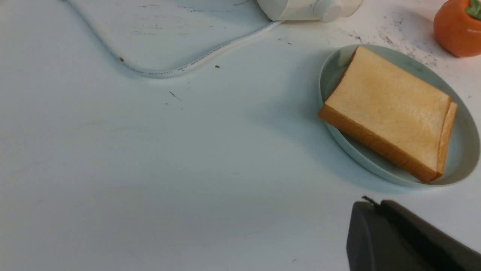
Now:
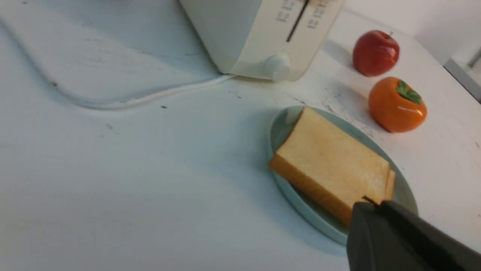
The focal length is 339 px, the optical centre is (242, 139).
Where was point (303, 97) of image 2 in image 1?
[358, 32]
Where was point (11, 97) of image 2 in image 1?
[91, 77]
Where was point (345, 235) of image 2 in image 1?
[397, 175]
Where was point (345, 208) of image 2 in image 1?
[397, 151]
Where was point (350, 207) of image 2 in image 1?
[401, 149]
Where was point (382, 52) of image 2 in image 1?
out of view
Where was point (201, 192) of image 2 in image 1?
[257, 145]
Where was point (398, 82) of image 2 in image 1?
[469, 2]
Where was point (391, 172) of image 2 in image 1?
[452, 105]
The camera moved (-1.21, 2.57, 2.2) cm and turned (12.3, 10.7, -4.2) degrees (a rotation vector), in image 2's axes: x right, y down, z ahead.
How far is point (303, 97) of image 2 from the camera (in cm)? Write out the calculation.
Same point in image 1: (358, 32)
Lens distortion: small
With the camera's turn undone = (358, 32) rotated by (-12.3, -10.7, 4.2) degrees = (292, 117)
Disparity in y = 117 - 97 = 20 px
Pixels from centre = 117 - 139 = -22 px
Depth = (focal length * move down - pixels from centre * move ahead) / disparity = (339 * 2.57 - (-22) * 2.2) / 20 = (871.23 - (-48.4)) / 20 = 919.63 / 20 = 46.0 cm
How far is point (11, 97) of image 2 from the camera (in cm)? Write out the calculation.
Same point in image 1: (91, 77)
Lens distortion: small
With the camera's turn undone = (91, 77) rotated by (-12.3, -10.7, 4.2) degrees = (14, 134)
Disparity in y = 134 - 97 = 37 px
Pixels from centre = 134 - 139 = -5 px
Depth = (focal length * move down - pixels from centre * move ahead) / disparity = (339 * 2.57 - (-5) * 2.2) / 37 = (871.23 - (-11)) / 37 = 882.23 / 37 = 23.8 cm
